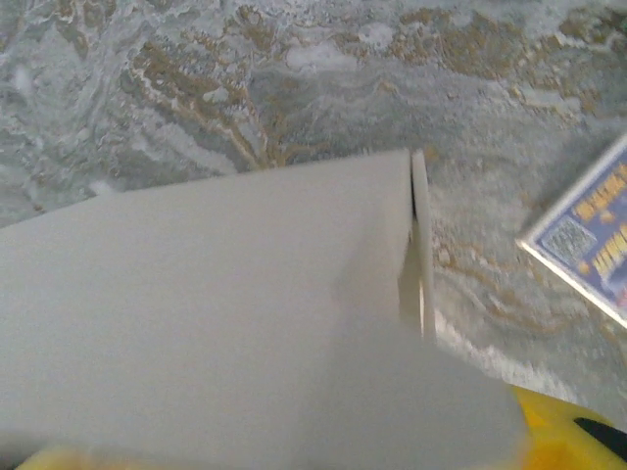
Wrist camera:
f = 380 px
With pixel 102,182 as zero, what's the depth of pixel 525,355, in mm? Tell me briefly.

About -74 mm.

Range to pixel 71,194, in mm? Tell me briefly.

About 255 mm from the camera.

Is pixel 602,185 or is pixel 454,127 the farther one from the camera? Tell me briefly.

I think pixel 454,127.

